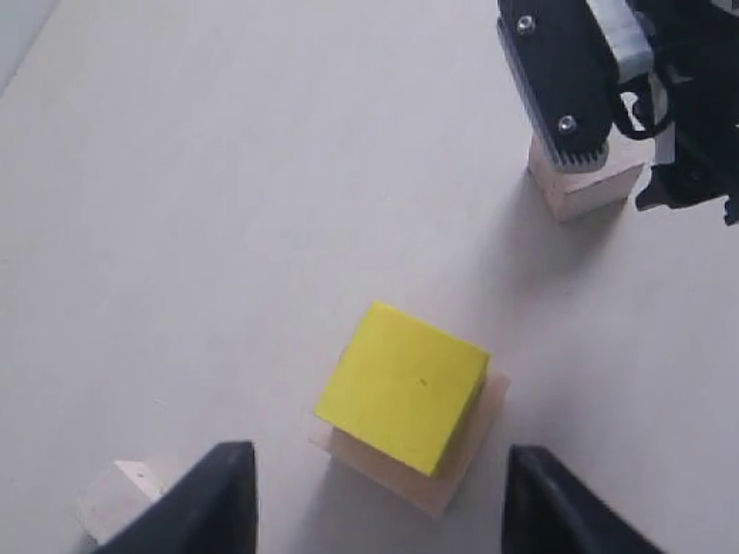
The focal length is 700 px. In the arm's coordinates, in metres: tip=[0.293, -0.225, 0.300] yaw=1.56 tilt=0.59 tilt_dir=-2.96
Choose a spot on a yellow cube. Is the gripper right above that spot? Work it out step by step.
Yellow cube: at (401, 385)
Where the gripper would land: (436, 476)
Gap right in the image: about -0.014 m
Gap up in the image: about 0.039 m
Image right, in the arm's axes = (cos(yaw), sin(yaw)) = (cos(1.56), sin(1.56)) = (0.011, 1.000)
Image up, in the arm's axes = (-sin(yaw), cos(yaw)) = (-1.000, 0.011)
Move = gap right * image right + gap up * image up = -0.014 * (0.011, 1.000) + 0.039 * (-1.000, 0.011) = (-0.039, -0.014) m
Target = tip + move = (0.293, -0.225) + (-0.039, -0.014) = (0.254, -0.239) m
Length of the move = sqrt((-0.039)^2 + (-0.014)^2) = 0.041 m
Lined up (within 0.02 m)? 0.041 >= 0.02, so no
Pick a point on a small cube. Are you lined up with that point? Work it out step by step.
Small cube: at (118, 497)
Where the gripper would land: (436, 476)
Gap right in the image: about -0.191 m
Gap up in the image: about -0.014 m
Image right, in the arm's axes = (cos(yaw), sin(yaw)) = (cos(1.56), sin(1.56)) = (0.011, 1.000)
Image up, in the arm's axes = (-sin(yaw), cos(yaw)) = (-1.000, 0.011)
Move = gap right * image right + gap up * image up = -0.191 * (0.011, 1.000) + (-0.014) * (-1.000, 0.011) = (0.012, -0.191) m
Target = tip + move = (0.293, -0.225) + (0.012, -0.191) = (0.305, -0.416) m
Length of the move = sqrt(0.012^2 + (-0.191)^2) = 0.191 m
Lined up (within 0.02 m)? 0.191 >= 0.02, so no
